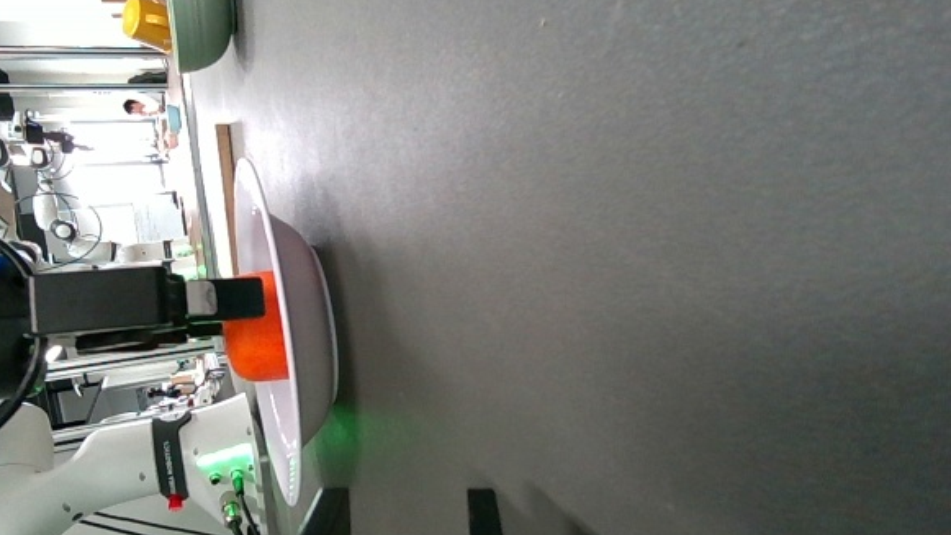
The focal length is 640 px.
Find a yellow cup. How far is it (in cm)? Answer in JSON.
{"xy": [144, 20], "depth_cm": 99.5}
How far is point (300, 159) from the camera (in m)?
0.39
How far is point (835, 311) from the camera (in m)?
0.09
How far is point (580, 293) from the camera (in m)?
0.14
